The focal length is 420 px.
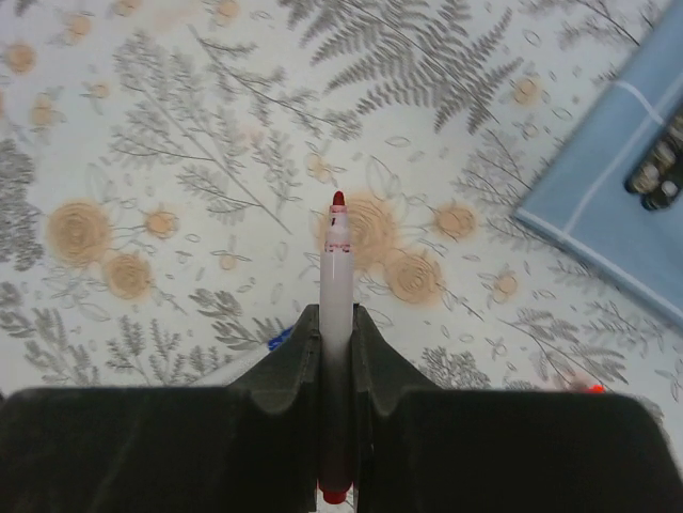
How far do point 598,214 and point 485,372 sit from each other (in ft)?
0.340

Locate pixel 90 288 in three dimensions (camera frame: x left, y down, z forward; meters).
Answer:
(0.155, 0.016, 0.256)

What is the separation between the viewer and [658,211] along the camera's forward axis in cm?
21.7

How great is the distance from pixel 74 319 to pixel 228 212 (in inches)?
4.70

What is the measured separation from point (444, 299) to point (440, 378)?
4.5cm

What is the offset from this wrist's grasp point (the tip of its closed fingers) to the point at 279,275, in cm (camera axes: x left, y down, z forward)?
(3.5, -1.1, 9.5)

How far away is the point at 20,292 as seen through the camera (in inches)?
10.27

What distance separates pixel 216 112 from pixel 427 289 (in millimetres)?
160

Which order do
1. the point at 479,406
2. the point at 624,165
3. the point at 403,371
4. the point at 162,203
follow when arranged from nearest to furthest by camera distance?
the point at 479,406
the point at 403,371
the point at 624,165
the point at 162,203

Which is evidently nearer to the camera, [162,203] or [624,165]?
[624,165]

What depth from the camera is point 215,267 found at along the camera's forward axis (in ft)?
0.813

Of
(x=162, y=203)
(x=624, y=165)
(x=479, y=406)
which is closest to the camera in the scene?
(x=479, y=406)

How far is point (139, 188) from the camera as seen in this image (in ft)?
0.827

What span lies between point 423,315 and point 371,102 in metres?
0.124

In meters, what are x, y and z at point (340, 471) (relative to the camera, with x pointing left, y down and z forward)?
(0.000, 0.055, 0.108)

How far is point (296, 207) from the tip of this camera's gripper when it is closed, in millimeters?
109

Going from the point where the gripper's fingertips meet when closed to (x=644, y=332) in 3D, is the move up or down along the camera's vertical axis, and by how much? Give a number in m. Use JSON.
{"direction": "down", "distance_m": 0.020}

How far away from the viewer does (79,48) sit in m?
0.254

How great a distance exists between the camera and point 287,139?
9.54 inches

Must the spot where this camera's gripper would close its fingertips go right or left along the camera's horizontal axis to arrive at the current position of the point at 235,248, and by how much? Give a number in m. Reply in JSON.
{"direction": "left", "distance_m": 0.061}

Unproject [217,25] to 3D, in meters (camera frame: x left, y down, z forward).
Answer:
(0.074, -0.139, 0.246)

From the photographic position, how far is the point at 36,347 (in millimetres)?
261

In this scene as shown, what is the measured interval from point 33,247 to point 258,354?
0.158 m

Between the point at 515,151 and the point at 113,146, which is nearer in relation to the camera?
the point at 515,151

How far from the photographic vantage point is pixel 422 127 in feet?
0.769

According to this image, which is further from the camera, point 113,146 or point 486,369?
point 113,146

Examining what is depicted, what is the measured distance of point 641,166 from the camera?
21.4 cm
